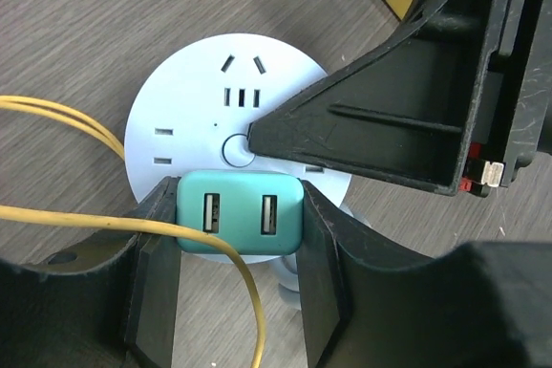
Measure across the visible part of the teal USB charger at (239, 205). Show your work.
Physical span ≈ 2.4 cm
Edges: (237, 251), (241, 172)
Span in pixels = √((241 - 237)² + (251 - 172)²) = 79 px
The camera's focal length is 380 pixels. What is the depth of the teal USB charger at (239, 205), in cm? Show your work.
Depth = focal length · physical span / span in pixels = 380 · 2.4 / 79 = 11.5 cm
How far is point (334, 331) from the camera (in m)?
0.079
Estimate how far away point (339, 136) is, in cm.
15.1
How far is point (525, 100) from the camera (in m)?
0.128
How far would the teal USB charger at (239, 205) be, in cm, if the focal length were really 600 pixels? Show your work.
Depth = focal length · physical span / span in pixels = 600 · 2.4 / 79 = 18.2 cm
